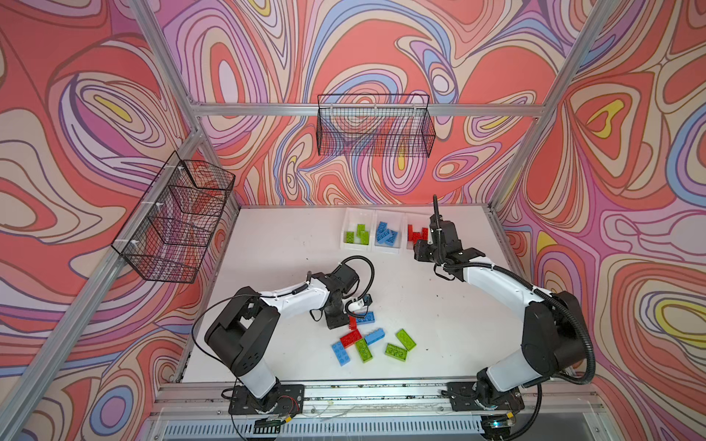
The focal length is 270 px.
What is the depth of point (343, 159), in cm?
110.6
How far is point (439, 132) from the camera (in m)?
1.025
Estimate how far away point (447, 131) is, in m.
1.023
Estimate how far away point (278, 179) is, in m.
1.170
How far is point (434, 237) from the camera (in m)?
0.730
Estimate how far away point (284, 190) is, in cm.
121.6
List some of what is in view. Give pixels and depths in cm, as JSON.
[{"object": "green lego", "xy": [362, 233], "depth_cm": 111.8}, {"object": "green lego", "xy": [364, 236], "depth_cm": 111.2}]
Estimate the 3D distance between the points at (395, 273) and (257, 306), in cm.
61.8
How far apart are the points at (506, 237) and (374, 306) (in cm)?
70.1
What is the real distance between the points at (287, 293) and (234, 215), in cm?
87.0
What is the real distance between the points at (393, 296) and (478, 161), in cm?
66.8
